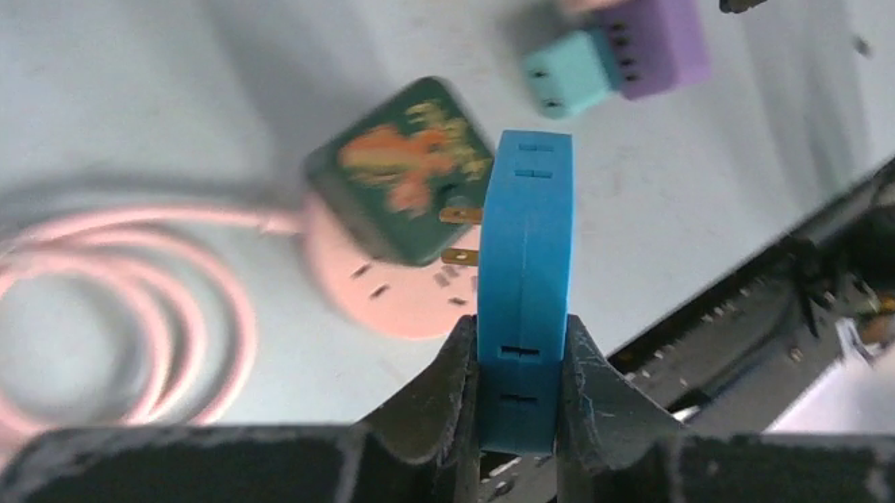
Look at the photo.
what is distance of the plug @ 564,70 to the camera 32.2 centimeters.
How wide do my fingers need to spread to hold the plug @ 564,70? 4.3 centimeters.
